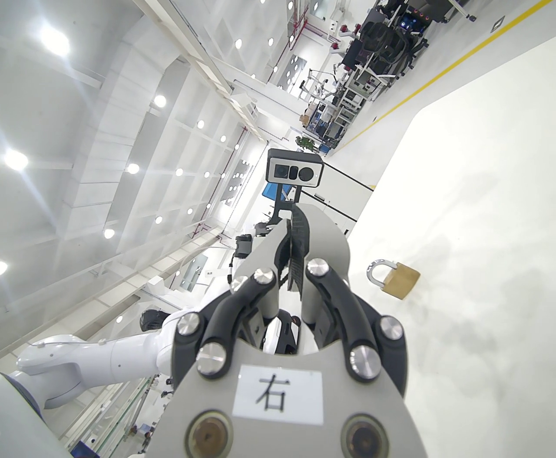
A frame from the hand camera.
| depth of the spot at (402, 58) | 3.66 meters |
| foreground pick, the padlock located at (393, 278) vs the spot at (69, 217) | The padlock located at (393, 278) |
